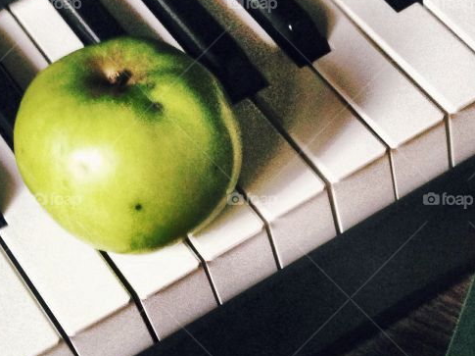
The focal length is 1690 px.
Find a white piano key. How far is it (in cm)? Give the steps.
Location: (145, 271)
Opposite edges: (9, 12), (190, 321)
Size in pixels = √((190 - 9)² + (321 - 12)²) = 358 px
Physical size ≈ 12.0 cm
Depth = focal length · physical size / size in pixels = 1690 · 12.0 / 358 = 56.6 cm
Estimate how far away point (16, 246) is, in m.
0.564
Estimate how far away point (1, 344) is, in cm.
54.3
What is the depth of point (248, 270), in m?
0.580
